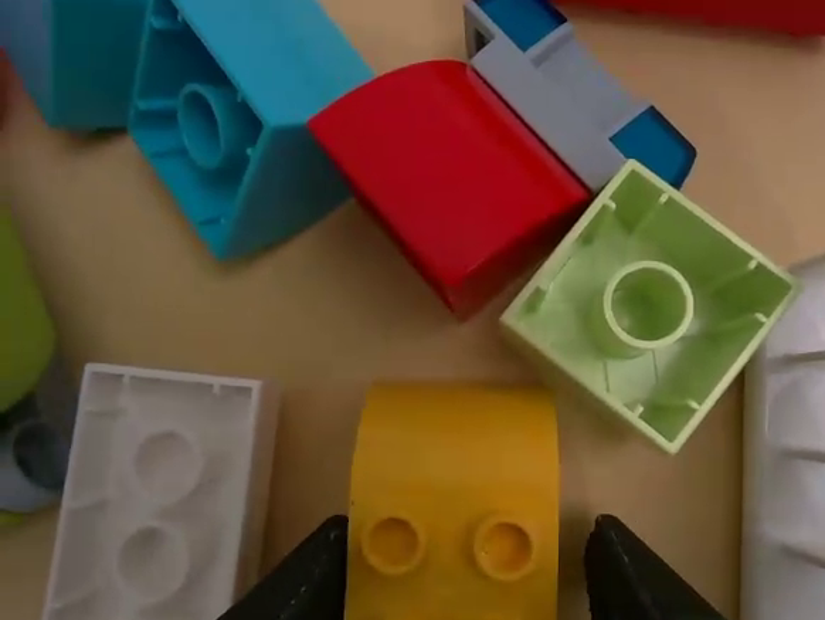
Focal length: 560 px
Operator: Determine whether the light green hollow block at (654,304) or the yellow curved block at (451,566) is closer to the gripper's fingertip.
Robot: The yellow curved block.
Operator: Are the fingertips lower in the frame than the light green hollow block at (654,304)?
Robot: Yes.
